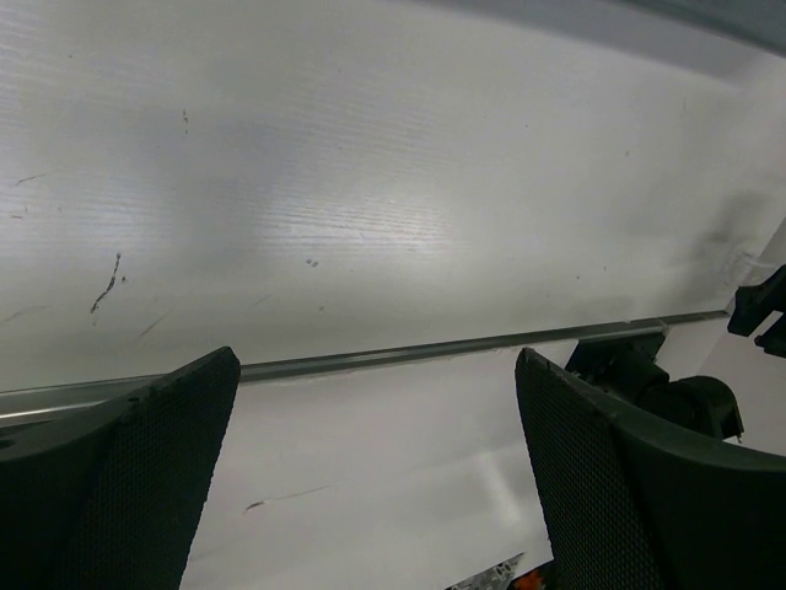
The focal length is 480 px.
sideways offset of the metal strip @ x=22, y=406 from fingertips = Left by 21 cm.
